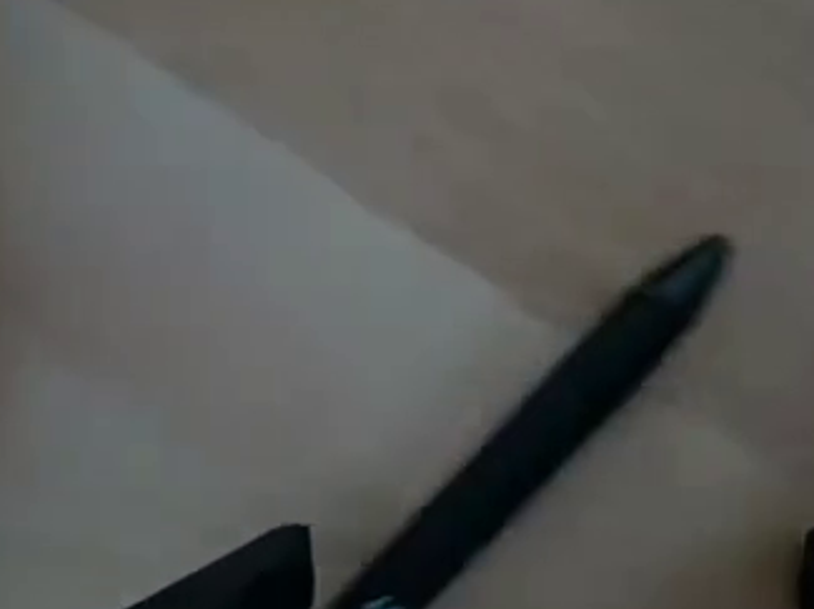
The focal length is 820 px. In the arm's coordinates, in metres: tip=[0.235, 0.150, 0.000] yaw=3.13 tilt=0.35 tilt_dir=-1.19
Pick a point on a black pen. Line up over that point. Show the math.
Black pen: pixel (519, 467)
Spot straight below the gripper: (569, 552)
Offset right in the picture ≈ -0.006 m
Offset up in the picture ≈ 0.012 m
Picture right, in the arm's axes = (cos(yaw), sin(yaw)) = (cos(3.13), sin(3.13)) = (-1.000, 0.012)
Picture up, in the arm's axes = (-sin(yaw), cos(yaw)) = (-0.012, -1.000)
Move = offset right × picture right + offset up × picture up = -0.006 × (-1.000, 0.012) + 0.012 × (-0.012, -1.000) = (0.006, -0.012) m
New position = tip + move = (0.235, 0.150) + (0.006, -0.012) = (0.241, 0.138) m
Distance to move = √(0.006² + (-0.012)²) = 0.013 m
Lined up before moving (within 0.02 m)? 0.013 < 0.02, so yes
